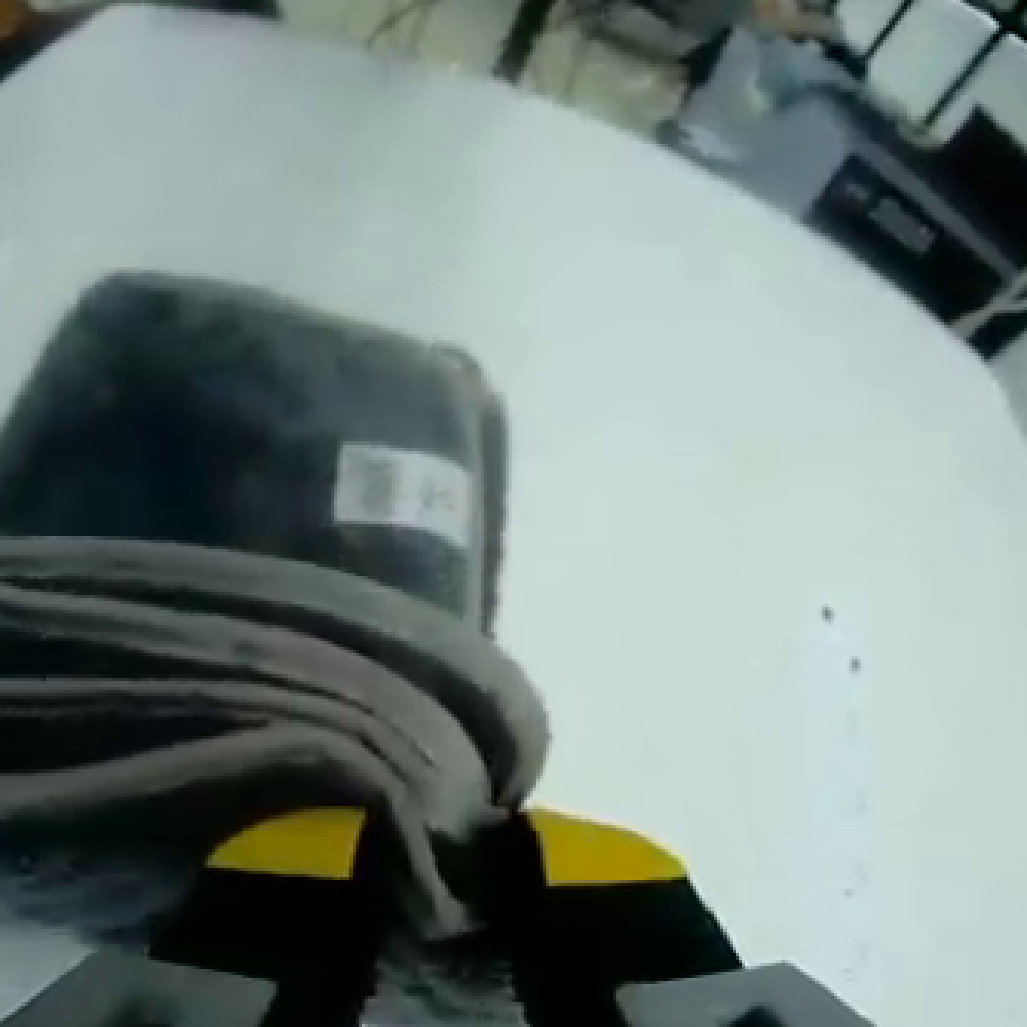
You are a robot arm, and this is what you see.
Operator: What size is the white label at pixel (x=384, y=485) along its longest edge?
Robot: Approximately 4.9 cm.
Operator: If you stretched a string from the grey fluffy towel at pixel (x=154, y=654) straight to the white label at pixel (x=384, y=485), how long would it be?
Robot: Approximately 12.5 cm.
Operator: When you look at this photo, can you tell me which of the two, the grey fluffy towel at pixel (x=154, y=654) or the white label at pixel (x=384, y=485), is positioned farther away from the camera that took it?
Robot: The white label.
